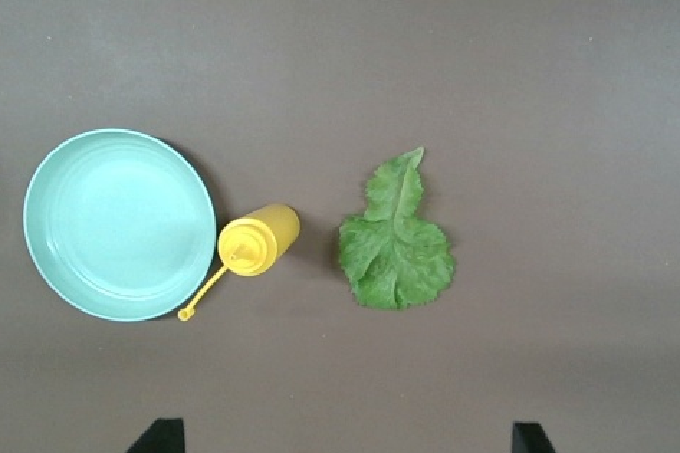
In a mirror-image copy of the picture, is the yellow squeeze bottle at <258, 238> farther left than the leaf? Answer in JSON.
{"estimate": "no"}
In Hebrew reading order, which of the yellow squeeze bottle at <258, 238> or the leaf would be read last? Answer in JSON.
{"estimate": "the yellow squeeze bottle"}
